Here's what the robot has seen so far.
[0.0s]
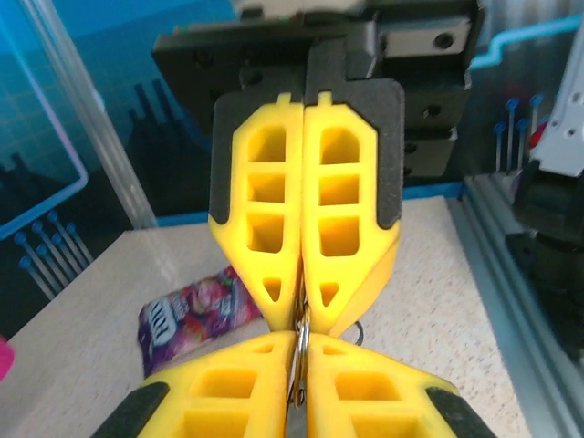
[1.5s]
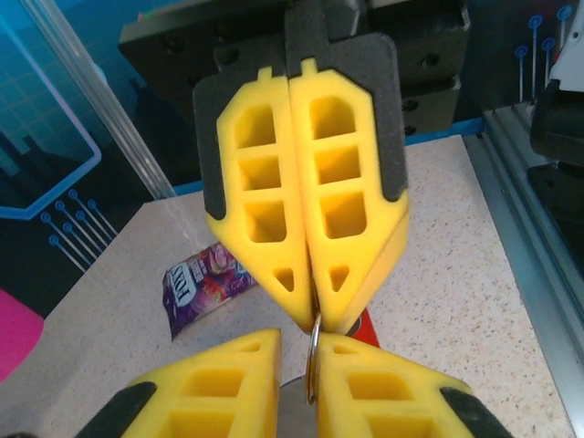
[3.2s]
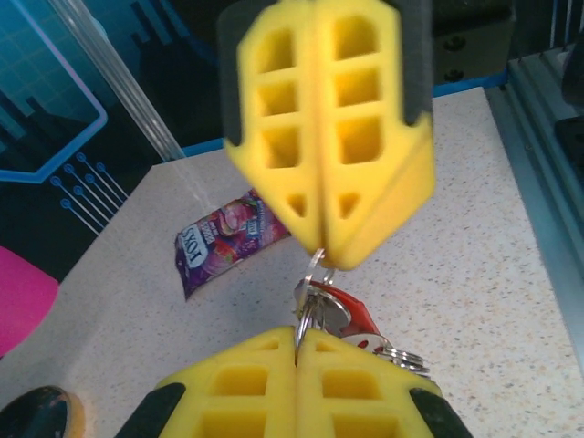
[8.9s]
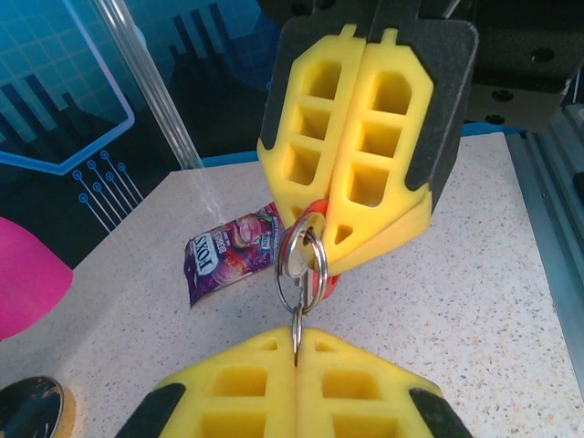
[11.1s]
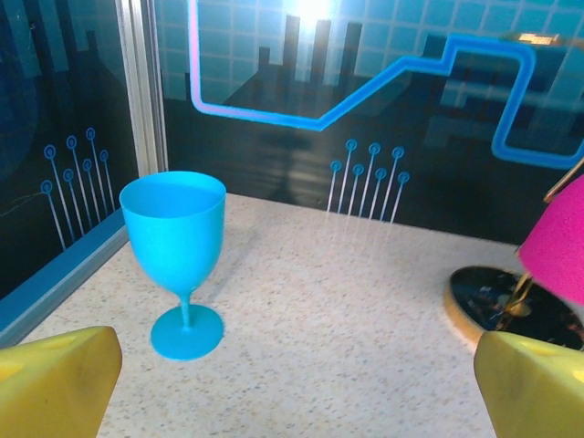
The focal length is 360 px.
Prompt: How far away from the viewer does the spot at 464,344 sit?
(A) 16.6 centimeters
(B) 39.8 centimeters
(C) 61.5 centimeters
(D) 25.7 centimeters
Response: B

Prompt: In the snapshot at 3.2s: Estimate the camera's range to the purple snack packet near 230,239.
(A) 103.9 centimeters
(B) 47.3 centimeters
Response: B

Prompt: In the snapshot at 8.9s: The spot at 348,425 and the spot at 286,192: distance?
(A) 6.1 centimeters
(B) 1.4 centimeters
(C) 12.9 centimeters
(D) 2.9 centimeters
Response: A

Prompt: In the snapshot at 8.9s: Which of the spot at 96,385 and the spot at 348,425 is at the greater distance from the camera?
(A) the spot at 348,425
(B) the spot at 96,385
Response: B

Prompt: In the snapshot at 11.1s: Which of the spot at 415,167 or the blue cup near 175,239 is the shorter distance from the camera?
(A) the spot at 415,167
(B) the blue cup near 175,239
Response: B

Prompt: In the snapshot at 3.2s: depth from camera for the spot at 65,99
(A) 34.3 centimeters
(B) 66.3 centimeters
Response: B

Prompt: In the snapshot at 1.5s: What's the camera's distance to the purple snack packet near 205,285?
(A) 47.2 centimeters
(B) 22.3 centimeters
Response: A

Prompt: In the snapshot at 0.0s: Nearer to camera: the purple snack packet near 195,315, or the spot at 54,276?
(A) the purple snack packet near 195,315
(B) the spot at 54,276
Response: A

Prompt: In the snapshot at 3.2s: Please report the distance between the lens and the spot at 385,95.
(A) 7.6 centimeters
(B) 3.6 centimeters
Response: A

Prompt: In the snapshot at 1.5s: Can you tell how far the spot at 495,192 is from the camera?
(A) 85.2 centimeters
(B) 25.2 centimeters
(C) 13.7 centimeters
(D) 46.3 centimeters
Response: D

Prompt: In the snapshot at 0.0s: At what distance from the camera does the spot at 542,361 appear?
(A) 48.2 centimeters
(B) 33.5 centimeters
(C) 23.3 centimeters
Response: B

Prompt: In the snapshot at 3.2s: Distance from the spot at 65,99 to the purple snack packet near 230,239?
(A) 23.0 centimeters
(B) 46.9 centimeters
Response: B

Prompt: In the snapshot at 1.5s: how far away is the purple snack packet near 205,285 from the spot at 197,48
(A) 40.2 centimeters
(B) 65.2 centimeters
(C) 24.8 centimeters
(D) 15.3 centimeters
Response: A

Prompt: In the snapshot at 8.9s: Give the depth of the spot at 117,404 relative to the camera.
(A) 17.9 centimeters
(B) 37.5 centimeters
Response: B

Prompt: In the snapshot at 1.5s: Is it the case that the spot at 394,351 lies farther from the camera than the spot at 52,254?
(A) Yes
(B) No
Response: B

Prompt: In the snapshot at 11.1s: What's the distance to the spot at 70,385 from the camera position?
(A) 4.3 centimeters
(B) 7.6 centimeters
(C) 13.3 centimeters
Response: B

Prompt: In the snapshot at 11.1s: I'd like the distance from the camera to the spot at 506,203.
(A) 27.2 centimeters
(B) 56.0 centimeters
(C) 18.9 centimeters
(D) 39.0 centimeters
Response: B

